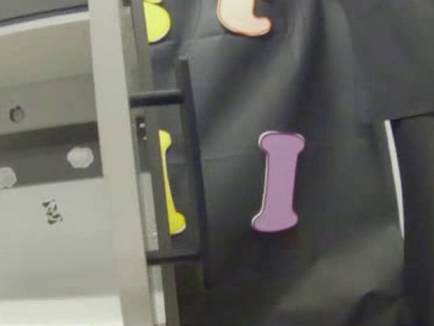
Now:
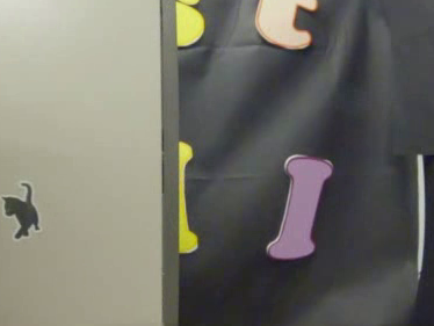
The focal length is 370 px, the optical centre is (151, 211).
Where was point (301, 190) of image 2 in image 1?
[277, 165]
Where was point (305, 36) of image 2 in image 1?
[265, 22]
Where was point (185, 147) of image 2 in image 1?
[164, 135]
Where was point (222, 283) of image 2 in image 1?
[214, 260]
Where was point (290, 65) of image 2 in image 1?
[254, 50]
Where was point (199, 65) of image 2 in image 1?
[169, 58]
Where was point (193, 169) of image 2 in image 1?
[173, 155]
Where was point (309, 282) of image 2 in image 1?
[297, 252]
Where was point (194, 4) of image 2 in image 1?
[159, 1]
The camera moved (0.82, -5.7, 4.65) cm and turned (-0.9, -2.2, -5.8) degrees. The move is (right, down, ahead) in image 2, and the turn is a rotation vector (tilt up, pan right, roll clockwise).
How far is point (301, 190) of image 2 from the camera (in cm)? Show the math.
Match in image 1: (277, 165)
Lens distortion: too large to triangulate
Depth by eye: about 87.3 cm
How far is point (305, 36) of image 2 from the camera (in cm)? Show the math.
Match in image 1: (265, 22)
Lens distortion: too large to triangulate
Depth by eye: about 83.4 cm
